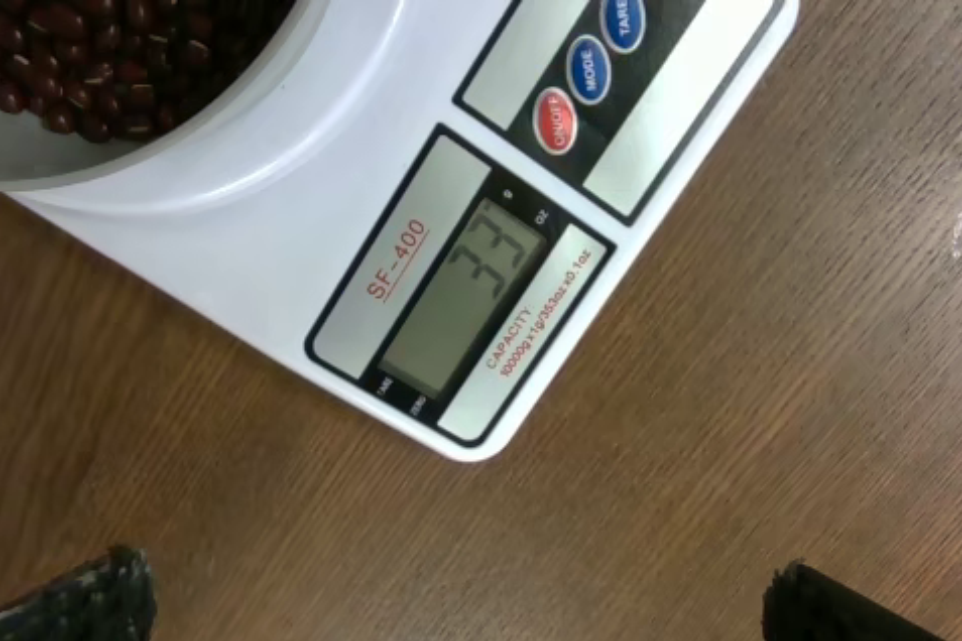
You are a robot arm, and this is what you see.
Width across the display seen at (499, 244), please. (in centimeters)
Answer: Looks like 1.8 centimeters.
